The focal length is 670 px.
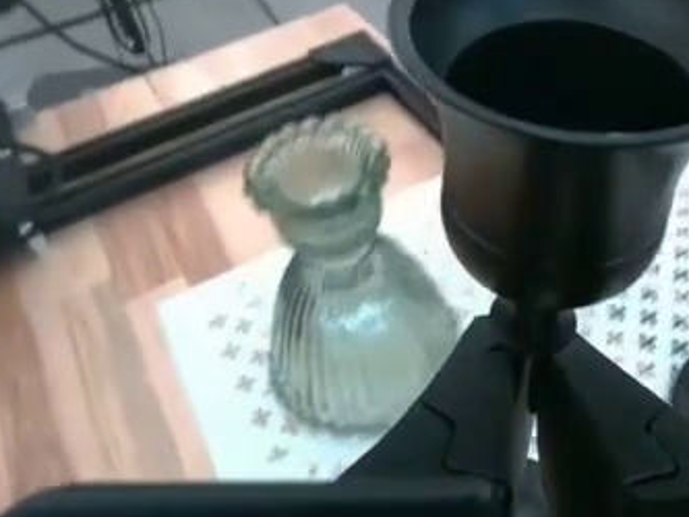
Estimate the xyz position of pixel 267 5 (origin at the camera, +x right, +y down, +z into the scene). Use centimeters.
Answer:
(-27.5, -94.2, 254.6)

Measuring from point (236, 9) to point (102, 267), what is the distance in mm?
2253

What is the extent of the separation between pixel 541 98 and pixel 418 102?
0.494 metres

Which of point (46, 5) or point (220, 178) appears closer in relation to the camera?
point (220, 178)

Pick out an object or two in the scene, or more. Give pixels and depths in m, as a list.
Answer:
- cup (582, 85): 0.095 m

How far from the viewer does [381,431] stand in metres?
0.224

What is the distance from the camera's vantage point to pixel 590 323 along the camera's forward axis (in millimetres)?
235

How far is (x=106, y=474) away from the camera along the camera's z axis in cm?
41.5

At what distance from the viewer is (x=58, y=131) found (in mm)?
654

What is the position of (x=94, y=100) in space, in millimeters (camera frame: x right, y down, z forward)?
(-233, -151, 681)

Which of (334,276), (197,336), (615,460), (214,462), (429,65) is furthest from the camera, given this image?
(197,336)

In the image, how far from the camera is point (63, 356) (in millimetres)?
480

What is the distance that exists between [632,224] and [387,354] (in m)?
0.145

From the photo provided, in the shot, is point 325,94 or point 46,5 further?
point 46,5

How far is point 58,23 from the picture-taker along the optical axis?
2.680 meters

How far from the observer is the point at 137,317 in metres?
0.491

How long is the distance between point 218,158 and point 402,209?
1.080 ft

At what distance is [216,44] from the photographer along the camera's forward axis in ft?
7.837
